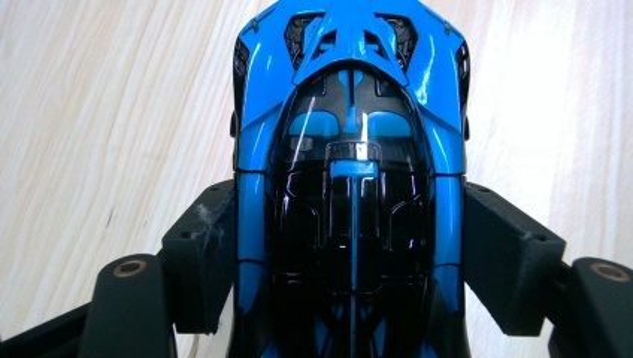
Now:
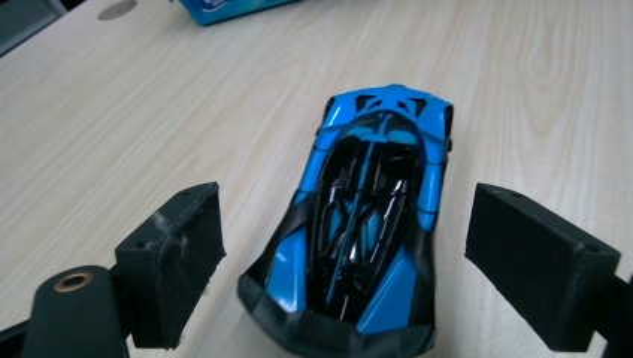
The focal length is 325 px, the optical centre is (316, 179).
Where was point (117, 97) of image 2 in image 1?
out of view
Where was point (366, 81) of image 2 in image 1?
out of view
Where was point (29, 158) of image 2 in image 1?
[107, 46]
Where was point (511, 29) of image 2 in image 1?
out of view
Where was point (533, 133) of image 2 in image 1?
out of view
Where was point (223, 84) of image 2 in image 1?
out of view
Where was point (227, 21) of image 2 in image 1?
out of view
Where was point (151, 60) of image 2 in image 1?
out of view
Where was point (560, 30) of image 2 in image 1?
out of view
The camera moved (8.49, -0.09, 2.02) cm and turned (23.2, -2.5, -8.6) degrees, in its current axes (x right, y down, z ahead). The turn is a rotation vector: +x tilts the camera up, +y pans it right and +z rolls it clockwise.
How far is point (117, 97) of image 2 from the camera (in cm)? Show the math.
Match in image 1: out of view, so can't triangulate
Depth by eye ≈ 27.0 cm
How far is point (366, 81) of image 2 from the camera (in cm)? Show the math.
Match in image 1: out of view, so can't triangulate
Depth by eye ≈ 22.4 cm
